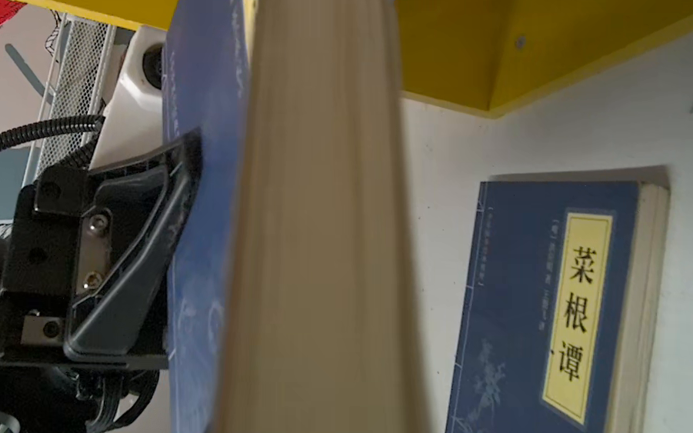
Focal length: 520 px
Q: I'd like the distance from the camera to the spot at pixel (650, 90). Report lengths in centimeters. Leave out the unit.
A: 28.3
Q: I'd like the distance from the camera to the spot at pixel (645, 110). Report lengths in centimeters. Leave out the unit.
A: 28.4
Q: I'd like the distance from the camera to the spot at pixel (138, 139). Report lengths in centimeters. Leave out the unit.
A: 22.2
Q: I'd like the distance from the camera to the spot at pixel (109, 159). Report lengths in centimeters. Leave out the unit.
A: 21.9
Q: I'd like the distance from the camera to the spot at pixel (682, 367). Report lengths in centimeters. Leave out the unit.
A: 25.5
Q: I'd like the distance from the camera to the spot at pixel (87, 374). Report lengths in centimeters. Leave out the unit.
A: 22.8
